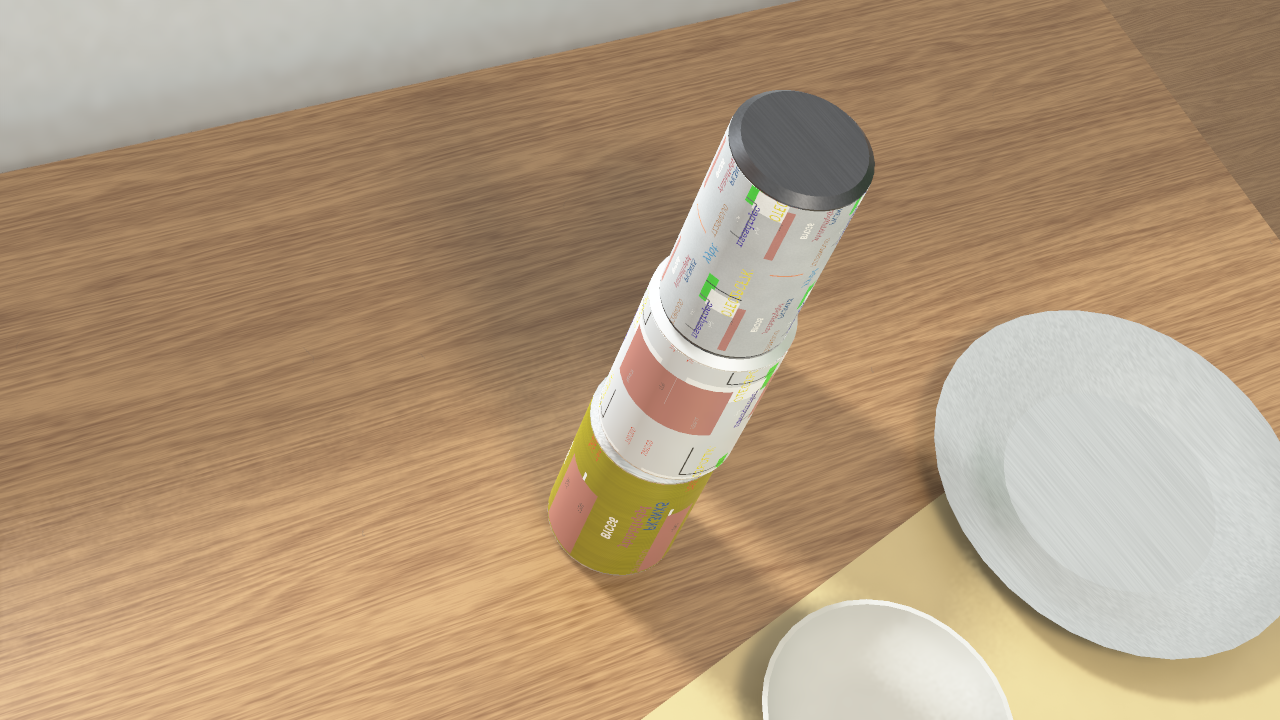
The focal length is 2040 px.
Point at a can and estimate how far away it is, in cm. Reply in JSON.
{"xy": [765, 222], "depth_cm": 87.1}
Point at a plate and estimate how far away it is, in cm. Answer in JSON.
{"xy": [1115, 483], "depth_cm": 125.0}
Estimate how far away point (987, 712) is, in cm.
111.7
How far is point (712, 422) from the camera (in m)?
0.99
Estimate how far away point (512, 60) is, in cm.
139.5
